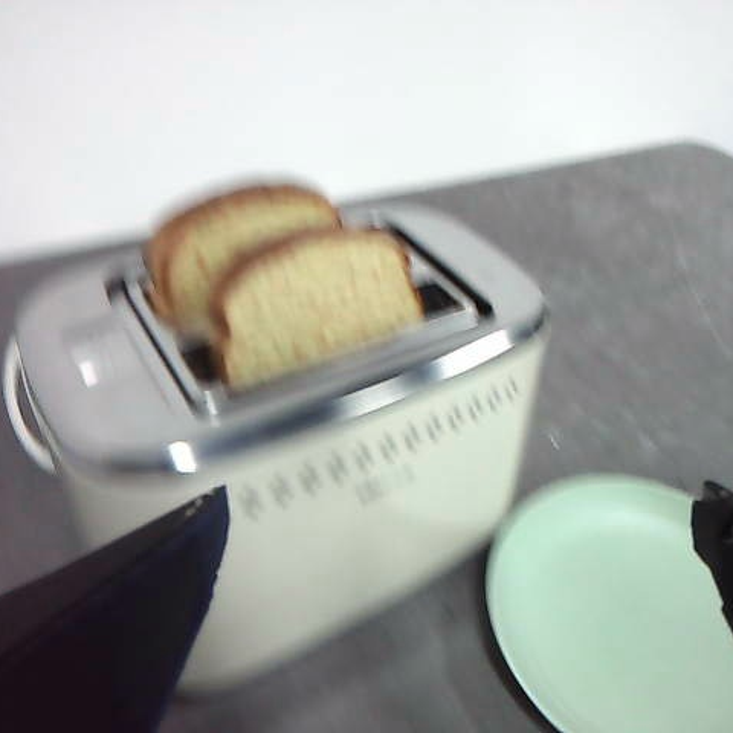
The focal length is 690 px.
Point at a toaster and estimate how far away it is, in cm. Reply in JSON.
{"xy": [367, 466], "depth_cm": 33.0}
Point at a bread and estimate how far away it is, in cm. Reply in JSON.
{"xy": [312, 297], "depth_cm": 32.2}
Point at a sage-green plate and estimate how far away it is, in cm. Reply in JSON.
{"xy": [614, 637], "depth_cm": 43.2}
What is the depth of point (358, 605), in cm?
40.3
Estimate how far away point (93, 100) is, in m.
0.64
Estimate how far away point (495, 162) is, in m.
0.97
